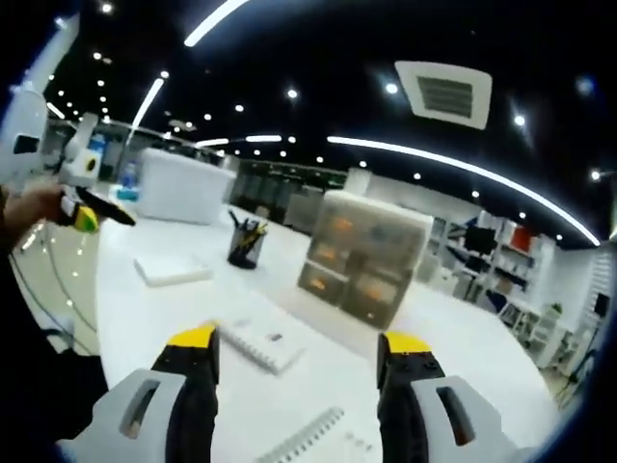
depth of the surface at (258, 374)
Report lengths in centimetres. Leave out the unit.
18.4
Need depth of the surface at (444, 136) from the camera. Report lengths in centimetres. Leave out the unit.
240.9
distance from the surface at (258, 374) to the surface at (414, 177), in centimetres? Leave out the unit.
553.9
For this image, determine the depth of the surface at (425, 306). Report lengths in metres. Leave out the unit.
0.579
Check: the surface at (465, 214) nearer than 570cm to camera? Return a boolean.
True
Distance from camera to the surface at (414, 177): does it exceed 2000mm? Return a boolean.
True
